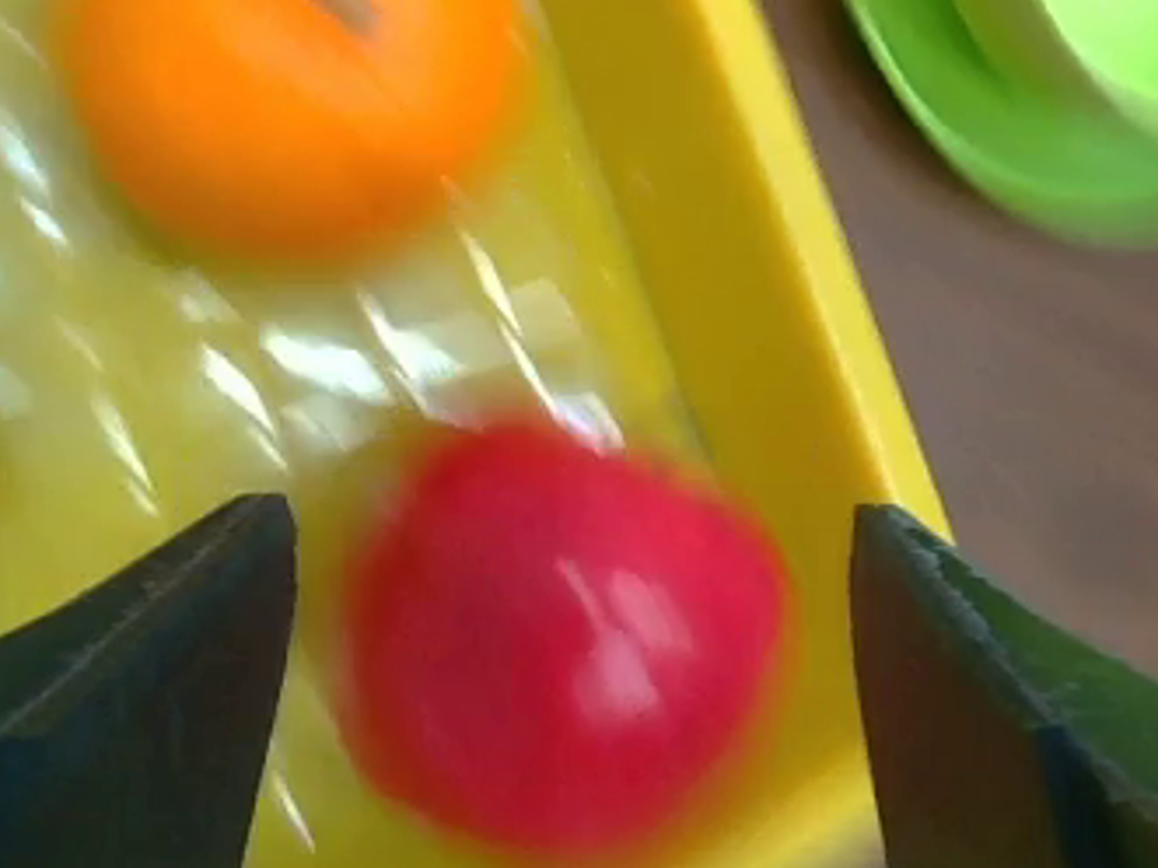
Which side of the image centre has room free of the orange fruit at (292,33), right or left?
Right

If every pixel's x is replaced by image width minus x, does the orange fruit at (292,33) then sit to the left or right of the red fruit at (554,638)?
Right

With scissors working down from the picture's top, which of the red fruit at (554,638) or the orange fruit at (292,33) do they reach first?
The orange fruit

